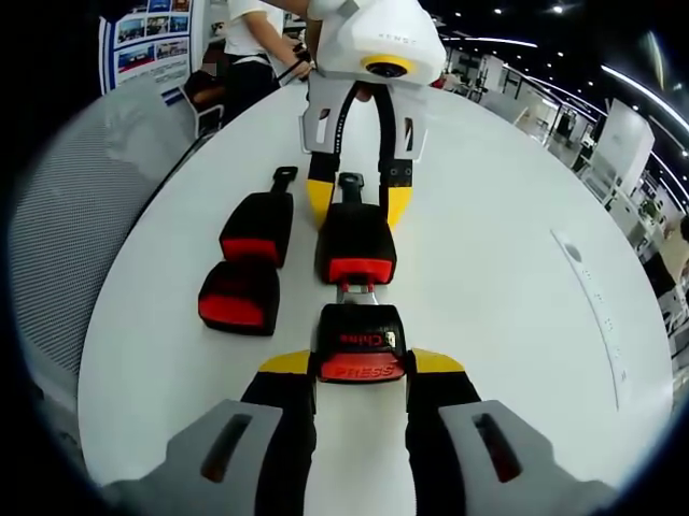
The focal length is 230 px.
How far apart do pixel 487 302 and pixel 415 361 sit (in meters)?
0.112

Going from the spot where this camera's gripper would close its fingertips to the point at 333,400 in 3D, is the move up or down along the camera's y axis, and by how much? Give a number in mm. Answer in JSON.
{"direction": "down", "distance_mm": 23}

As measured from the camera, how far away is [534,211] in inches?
11.11

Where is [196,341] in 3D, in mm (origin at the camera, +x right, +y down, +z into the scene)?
(-110, 60, 124)

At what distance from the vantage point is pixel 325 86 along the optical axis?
13.3cm

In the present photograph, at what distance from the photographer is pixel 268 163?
0.283 meters

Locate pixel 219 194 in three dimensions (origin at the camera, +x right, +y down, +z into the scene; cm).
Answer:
(-16.0, -7.4, 23.3)

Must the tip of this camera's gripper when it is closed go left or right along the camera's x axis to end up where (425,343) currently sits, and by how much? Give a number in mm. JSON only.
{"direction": "right", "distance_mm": 46}

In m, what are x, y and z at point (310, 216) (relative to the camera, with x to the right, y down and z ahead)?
(-0.041, -0.038, 0.215)

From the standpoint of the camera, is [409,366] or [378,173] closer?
[409,366]

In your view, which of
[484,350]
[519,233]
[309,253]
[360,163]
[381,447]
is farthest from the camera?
[360,163]

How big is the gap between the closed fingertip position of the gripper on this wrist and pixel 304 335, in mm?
40

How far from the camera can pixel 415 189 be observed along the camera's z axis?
0.872 feet

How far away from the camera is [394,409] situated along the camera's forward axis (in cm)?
11.3

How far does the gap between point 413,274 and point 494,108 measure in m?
1.522

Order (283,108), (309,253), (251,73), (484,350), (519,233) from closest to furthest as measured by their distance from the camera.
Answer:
1. (484,350)
2. (309,253)
3. (519,233)
4. (283,108)
5. (251,73)

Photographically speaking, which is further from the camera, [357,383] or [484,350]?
[484,350]

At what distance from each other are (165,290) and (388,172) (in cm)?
21.4

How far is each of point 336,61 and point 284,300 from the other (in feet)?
0.556

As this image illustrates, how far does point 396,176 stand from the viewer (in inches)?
6.86

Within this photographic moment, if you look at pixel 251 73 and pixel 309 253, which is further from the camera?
pixel 251 73

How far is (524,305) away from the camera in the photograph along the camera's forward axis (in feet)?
0.548

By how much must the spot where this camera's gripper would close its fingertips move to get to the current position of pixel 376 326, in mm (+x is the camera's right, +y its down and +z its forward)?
(9, -21, 0)

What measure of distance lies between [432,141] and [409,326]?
0.383 meters

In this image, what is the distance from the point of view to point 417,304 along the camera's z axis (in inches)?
6.40

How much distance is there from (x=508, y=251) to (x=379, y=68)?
221 millimetres

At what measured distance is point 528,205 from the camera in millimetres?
288
